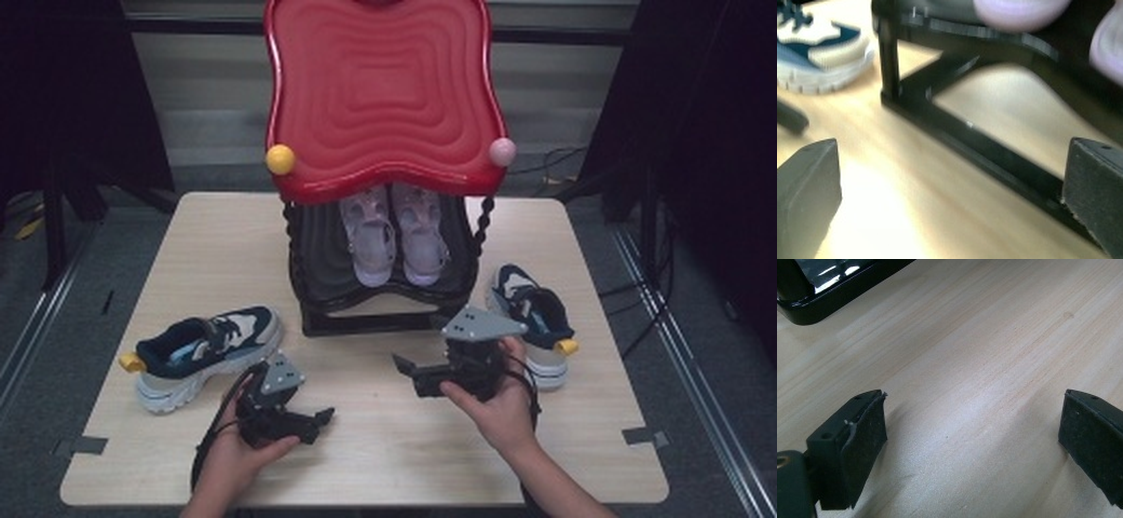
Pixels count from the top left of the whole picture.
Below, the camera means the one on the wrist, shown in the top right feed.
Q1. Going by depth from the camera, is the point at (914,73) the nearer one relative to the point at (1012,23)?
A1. No

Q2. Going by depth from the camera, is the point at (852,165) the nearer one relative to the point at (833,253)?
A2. No

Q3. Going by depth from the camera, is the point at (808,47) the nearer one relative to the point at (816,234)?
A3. No

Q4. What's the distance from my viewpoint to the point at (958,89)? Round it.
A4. 31 cm

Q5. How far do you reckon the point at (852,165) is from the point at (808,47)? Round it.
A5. 14 cm

